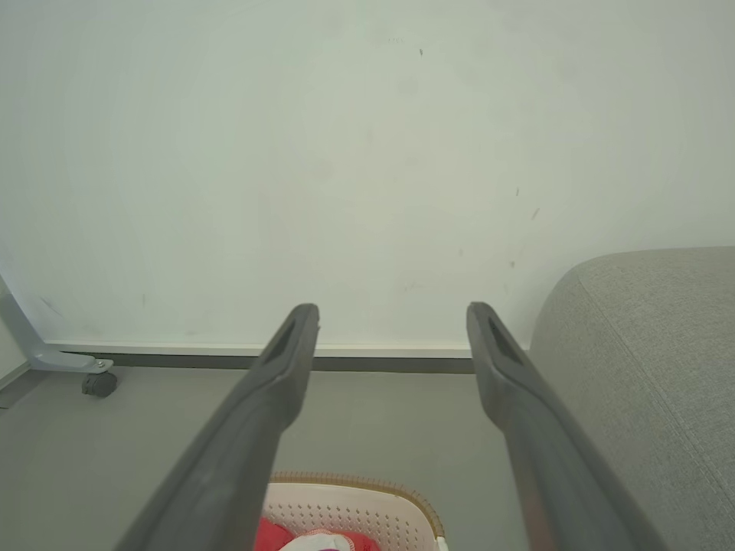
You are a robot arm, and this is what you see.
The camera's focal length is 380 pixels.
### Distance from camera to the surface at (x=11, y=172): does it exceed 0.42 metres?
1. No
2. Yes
2

